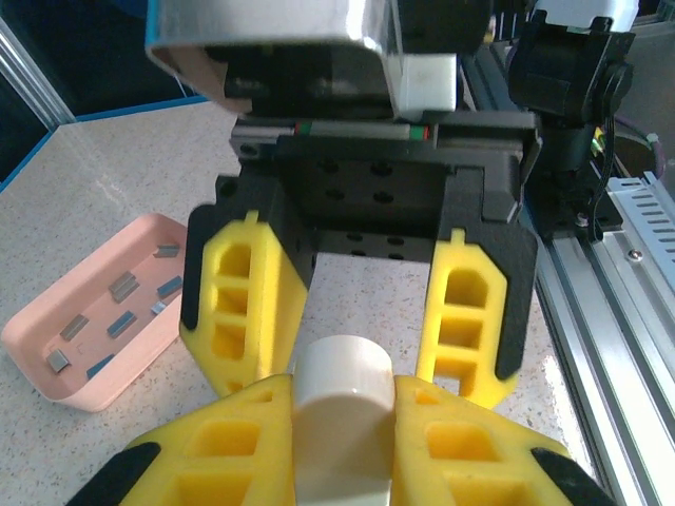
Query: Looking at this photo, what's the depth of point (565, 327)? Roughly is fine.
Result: Looks like 315 millimeters.
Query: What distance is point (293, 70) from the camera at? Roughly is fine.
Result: Estimated at 80 millimeters.
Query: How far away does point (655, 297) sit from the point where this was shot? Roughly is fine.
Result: 318 millimeters, roughly.
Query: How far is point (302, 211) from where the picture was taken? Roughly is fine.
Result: About 150 millimeters from the camera.
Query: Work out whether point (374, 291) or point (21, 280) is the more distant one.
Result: Point (21, 280) is farther.
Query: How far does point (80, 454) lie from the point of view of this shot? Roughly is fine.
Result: It's about 321 millimeters away.
